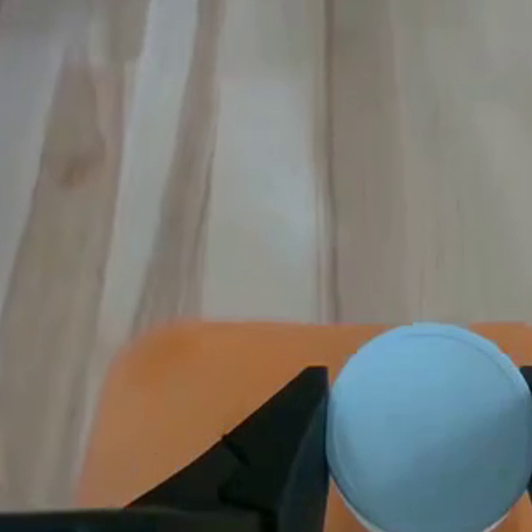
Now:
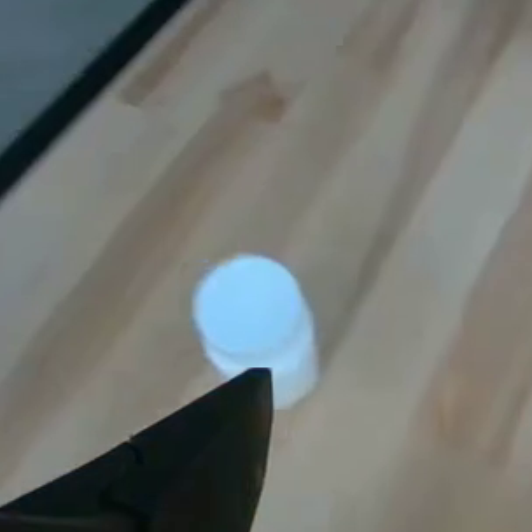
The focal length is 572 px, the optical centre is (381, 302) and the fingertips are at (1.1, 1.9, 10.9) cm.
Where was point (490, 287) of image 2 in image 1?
[22, 305]
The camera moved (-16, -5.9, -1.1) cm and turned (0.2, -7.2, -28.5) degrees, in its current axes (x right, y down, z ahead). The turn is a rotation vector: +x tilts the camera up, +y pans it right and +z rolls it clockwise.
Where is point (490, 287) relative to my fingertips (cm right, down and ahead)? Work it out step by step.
Same point in image 1: (22, 305)
Lens distortion: small
Corrected for the turn = (22, 305) rotated by (-0.2, 7.2, 28.5) degrees = (151, 163)
Parallax in x = 151 - 490 = -339 px
Pixels from centre = 151 - 381 = -230 px
Depth = (focal length × move right - pixels from centre × move ahead) / parallax = (572 × (-16) - (-230) × (-1.1)) / (-339) = (-9152 - 253) / (-339) = -9405 / (-339) = 27.7 cm
Right of the camera = (x - centre x) × depth / focal length = (490 - 381) × 27.7 / 572 = 5.3 cm
Down from the camera = (y - centre y) × depth / focal length = (287 - 302) × 27.7 / 572 = -0.7 cm
Offset = (right, down, depth) - fingertips = (5.3, -0.7, 27.7) - (1.1, 1.9, 10.9) = (4.2, -2.6, 16.8) cm
Between the fingers? no
